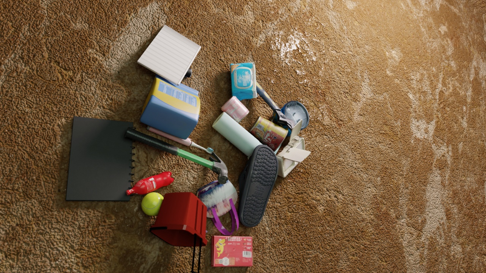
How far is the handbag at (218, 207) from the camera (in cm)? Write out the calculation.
Edge pixels: (211, 181), (235, 230)
Physical size across the line of sight ≈ 16.9 cm
Size in pixels = sqrt((235 - 211)^2 + (230 - 181)^2) = 55 px
Focal length ≈ 350 px
Distance = focal length * physical size / size in pixels = 350 * 16.9 / 55 = 107.5 cm
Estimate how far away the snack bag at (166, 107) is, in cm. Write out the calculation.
Edge pixels: (146, 98), (198, 119)
Physical size across the line of sight ≈ 17.5 cm
Size in pixels = sqrt((198 - 146)^2 + (119 - 98)^2) = 56 px
Distance = focal length * physical size / size in pixels = 350 * 17.5 / 56 = 109.4 cm
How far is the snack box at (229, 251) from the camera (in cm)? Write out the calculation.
Edge pixels: (211, 251), (252, 251)
Physical size across the line of sight ≈ 12.5 cm
Size in pixels = 252 - 211 = 41 px
Distance = focal length * physical size / size in pixels = 350 * 12.5 / 41 = 106.7 cm
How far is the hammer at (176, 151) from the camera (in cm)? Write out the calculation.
Edge pixels: (127, 127), (227, 176)
Physical size across the line of sight ≈ 33.0 cm
Size in pixels = sqrt((227 - 127)^2 + (176 - 127)^2) = 111 px
Distance = focal length * physical size / size in pixels = 350 * 33.0 / 111 = 104.1 cm
